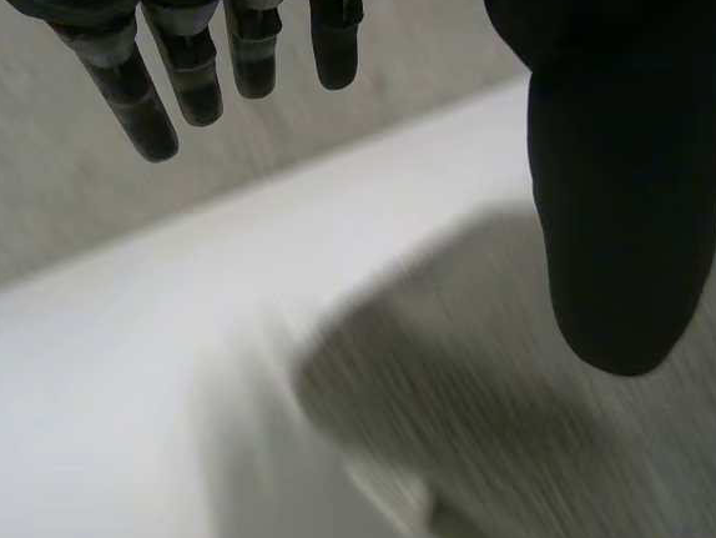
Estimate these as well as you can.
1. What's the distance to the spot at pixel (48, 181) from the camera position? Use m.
0.596
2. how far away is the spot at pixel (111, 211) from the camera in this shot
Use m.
0.636
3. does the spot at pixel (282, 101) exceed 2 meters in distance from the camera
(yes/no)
no
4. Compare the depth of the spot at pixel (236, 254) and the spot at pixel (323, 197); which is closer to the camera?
spot at pixel (236, 254)
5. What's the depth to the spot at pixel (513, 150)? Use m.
0.505
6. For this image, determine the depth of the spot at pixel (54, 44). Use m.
0.556
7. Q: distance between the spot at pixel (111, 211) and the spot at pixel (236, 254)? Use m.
0.260
